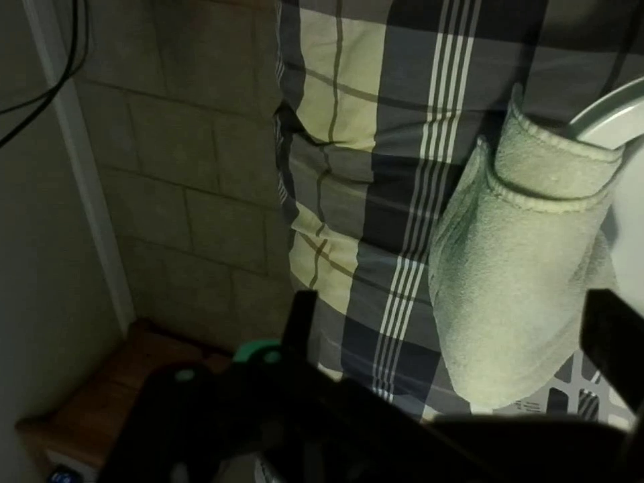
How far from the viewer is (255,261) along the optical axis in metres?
1.935

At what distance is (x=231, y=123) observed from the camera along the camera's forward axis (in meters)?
1.605

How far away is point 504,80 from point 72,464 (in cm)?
210.7

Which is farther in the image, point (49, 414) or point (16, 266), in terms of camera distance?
point (49, 414)

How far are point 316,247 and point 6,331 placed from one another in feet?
4.815

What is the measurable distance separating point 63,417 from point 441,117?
6.757 feet

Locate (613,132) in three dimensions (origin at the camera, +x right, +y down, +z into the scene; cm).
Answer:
(16.6, -6.2, 26.9)

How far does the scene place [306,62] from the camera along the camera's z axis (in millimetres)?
652

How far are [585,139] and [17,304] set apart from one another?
6.360ft

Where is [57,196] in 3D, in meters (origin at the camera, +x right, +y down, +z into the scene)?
(-0.936, -0.161, 1.839)

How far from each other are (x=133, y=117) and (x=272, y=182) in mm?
529

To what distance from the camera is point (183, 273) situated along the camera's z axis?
215.8 centimetres

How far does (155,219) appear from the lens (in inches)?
79.77

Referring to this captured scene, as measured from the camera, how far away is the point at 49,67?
1615mm

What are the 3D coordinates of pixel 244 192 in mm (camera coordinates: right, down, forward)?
(-268, -173, 1755)

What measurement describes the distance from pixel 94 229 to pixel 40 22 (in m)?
0.788

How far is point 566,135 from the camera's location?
0.289 m

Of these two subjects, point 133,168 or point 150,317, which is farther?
point 150,317

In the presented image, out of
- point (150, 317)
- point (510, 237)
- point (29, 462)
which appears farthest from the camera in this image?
point (150, 317)

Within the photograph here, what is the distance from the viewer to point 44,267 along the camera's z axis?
73.06 inches

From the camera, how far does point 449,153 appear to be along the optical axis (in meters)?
0.547

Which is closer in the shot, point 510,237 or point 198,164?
point 510,237

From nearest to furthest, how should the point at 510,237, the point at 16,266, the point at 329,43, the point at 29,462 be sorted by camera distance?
the point at 510,237 < the point at 329,43 < the point at 16,266 < the point at 29,462
